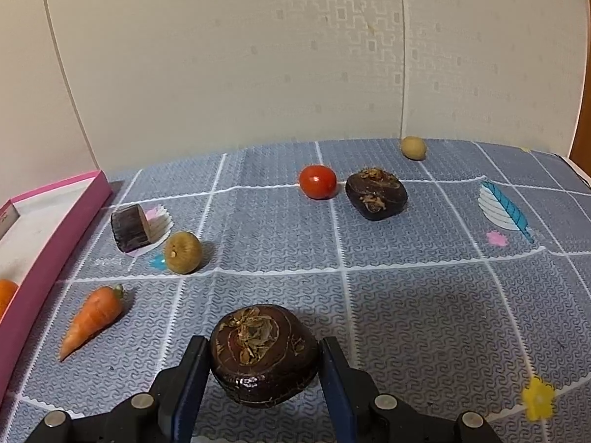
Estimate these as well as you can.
If the carrot gets towed away from the middle of the image, which side goes first, left or right? left
Suppose the yellow-brown fruit at [182, 252] leans over sideways onto the carrot. Which side of the yellow-brown fruit at [182, 252] should be propped, right or left, camera's view? left
If this photo were flipped left-to-right, on which side would the purple chunk appear, left or right? right
Pushing the yellow-brown fruit at [182, 252] away from the tomato at [317, 182]: left or right, camera view? left
After spinning the image half a turn, is the purple chunk on the left-hand side? no
Does `assert z(the dark brown fruit at [259, 354]) >= z(the purple chunk)` pass, with z the distance along the camera's optical axis? no
